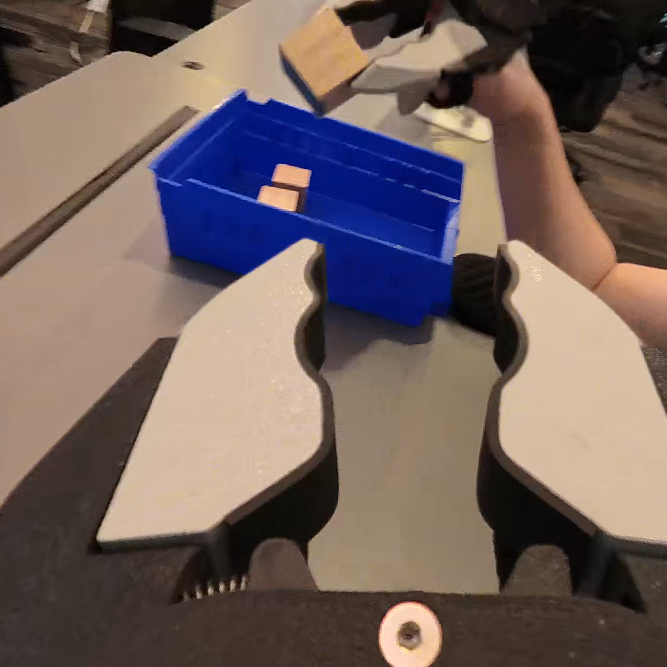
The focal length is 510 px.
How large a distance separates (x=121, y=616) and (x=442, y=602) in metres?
0.034

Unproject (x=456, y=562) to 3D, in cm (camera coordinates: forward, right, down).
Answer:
(37.9, 9.2, 16.1)

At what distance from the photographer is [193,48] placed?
38.32 inches

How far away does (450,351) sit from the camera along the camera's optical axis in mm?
517

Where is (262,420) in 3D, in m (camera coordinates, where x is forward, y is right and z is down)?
(0.081, -0.010, 0.012)

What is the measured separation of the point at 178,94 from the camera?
30.52 inches

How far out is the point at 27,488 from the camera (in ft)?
0.250

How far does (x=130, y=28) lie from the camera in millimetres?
1161

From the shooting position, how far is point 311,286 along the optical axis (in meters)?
0.109

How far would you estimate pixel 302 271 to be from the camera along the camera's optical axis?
113 millimetres

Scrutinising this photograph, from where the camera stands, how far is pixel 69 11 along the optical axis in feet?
8.422

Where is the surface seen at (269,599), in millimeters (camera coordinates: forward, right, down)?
(57, -6, 26)

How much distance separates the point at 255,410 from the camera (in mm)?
83
